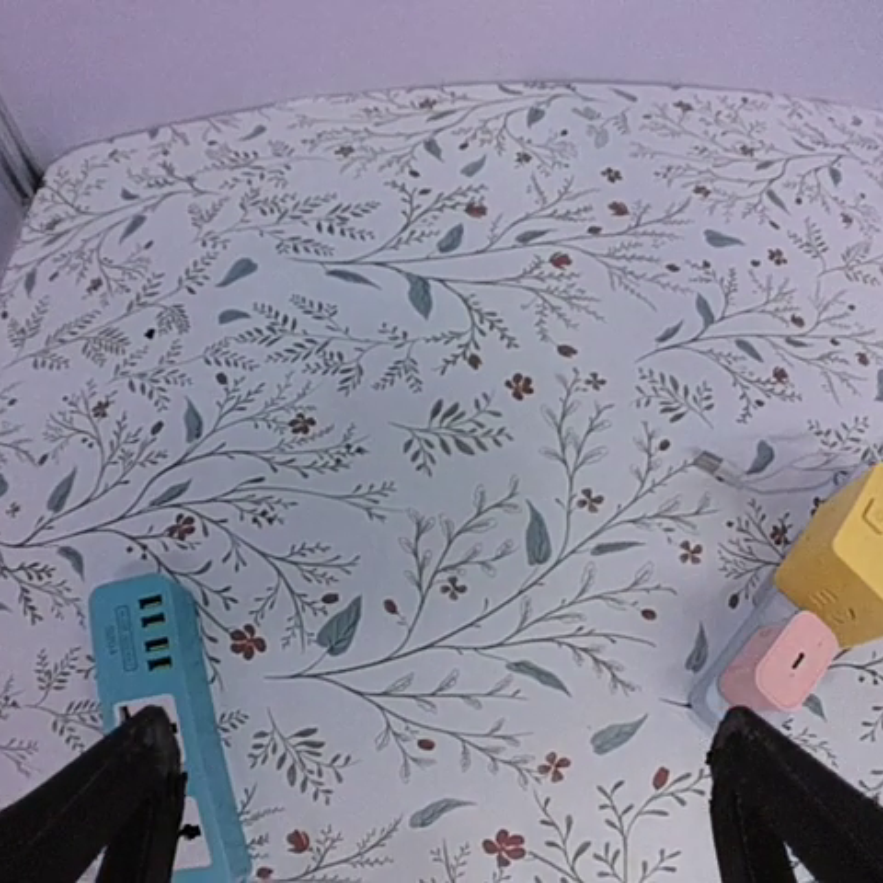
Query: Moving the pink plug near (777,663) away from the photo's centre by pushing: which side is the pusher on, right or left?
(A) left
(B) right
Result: A
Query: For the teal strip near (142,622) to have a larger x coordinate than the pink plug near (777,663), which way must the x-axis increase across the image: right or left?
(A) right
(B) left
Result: B
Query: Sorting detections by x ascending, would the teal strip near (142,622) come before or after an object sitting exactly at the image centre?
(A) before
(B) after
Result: A
